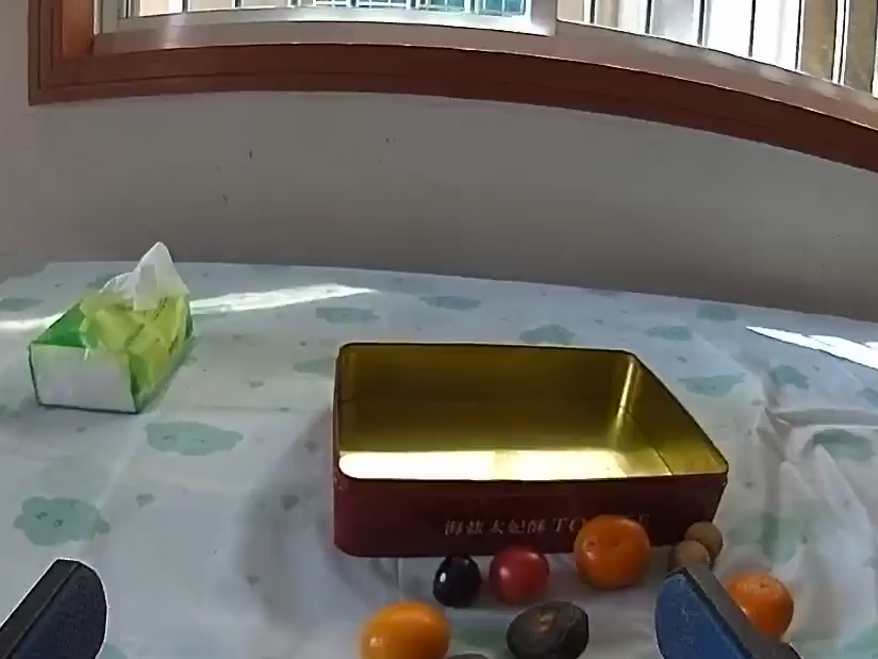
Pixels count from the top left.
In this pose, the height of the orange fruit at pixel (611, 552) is 28mm.
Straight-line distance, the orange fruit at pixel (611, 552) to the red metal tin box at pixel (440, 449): 163mm.
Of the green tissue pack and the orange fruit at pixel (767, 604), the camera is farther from the green tissue pack.
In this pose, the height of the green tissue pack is 87mm.
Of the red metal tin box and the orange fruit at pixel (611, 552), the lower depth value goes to the orange fruit.
